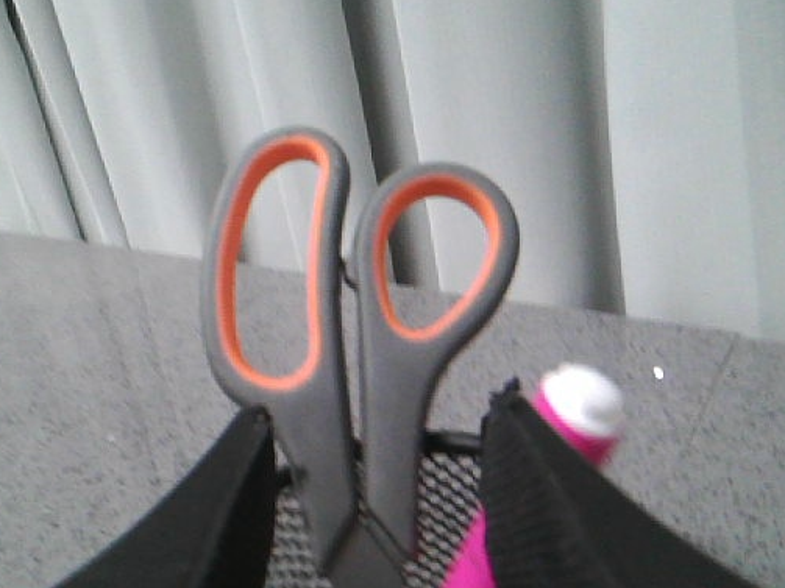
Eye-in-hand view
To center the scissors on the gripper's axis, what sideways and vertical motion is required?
4 mm left, then 9 mm down
